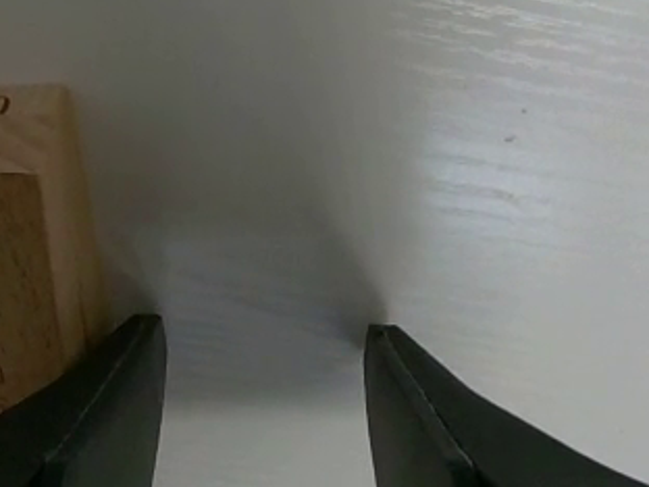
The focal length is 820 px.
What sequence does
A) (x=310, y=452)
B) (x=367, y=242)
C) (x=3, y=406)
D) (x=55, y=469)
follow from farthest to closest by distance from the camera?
(x=310, y=452) → (x=367, y=242) → (x=3, y=406) → (x=55, y=469)

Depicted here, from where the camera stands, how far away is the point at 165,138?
0.410 feet

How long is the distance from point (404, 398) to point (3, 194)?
5.6cm

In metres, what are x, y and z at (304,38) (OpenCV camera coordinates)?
(-0.003, -0.030, 0.117)

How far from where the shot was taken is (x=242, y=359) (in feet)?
0.50

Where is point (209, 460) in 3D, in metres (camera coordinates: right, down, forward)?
(-0.024, 0.045, 0.170)

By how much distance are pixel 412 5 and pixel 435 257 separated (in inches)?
1.80

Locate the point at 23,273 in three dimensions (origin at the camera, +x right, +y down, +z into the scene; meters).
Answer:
(-0.040, 0.004, 0.107)

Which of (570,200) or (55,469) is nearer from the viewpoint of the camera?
(55,469)

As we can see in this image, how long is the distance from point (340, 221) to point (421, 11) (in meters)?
0.04

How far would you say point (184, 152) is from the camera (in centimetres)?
12.7

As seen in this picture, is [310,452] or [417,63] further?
[310,452]

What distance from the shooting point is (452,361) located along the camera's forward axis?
0.16 metres

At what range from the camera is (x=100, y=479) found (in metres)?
0.09

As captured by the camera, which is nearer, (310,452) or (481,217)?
(481,217)

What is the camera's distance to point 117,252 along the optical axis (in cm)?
13.7

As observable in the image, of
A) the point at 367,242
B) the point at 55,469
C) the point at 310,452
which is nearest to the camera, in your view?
the point at 55,469

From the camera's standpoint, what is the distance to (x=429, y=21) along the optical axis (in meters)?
0.12

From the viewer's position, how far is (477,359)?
0.521ft

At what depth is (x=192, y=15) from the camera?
11.4 cm

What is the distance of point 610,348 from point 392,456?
67 millimetres

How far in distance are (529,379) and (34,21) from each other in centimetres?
11.2
